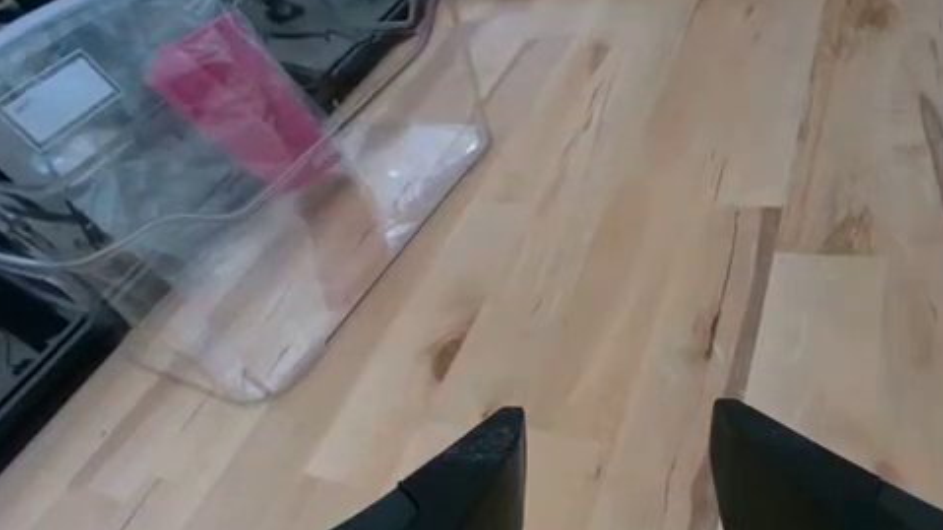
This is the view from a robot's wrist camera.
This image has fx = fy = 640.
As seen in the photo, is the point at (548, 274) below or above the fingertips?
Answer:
above
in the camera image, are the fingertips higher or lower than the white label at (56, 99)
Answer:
lower
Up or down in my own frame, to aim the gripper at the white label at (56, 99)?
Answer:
up
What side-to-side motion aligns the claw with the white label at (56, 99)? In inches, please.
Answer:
left by 10.8
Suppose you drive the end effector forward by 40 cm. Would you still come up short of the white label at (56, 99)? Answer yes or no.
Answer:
no
